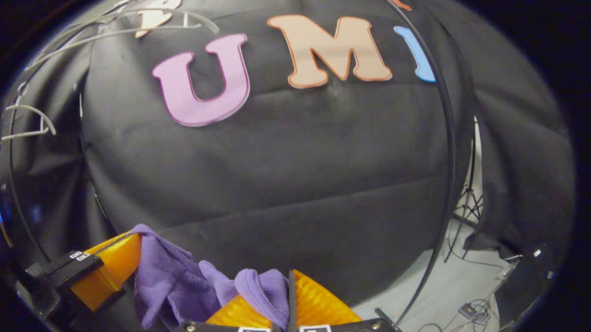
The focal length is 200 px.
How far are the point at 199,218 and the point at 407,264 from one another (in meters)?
0.959

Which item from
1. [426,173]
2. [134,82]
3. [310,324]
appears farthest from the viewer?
[426,173]

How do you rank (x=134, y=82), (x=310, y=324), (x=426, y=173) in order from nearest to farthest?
(x=310, y=324)
(x=134, y=82)
(x=426, y=173)

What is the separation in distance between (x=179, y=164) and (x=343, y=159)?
0.466 meters

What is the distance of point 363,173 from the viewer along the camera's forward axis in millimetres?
563

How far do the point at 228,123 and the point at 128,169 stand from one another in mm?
376

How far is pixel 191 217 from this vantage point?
506 mm

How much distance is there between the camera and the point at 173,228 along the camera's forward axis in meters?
0.499

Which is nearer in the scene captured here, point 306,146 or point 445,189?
point 306,146

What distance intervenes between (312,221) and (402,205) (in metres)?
0.332

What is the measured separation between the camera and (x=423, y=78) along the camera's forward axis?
539 millimetres

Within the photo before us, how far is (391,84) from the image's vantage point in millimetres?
535

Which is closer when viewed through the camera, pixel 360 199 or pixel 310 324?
pixel 310 324

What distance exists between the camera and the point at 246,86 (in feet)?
1.607

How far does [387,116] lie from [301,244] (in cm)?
52.3

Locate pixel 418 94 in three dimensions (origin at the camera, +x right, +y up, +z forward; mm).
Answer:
(425, 298, 549)

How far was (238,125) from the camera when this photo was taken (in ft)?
1.652

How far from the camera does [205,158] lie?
49.9 centimetres

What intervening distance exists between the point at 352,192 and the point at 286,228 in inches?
8.99

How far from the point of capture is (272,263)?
566mm

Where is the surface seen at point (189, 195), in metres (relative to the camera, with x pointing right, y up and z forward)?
(-0.301, -0.090, 0.500)

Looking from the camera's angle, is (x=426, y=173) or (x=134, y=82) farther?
(x=426, y=173)

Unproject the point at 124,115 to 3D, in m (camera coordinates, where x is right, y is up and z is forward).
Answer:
(-0.534, 0.212, 0.436)
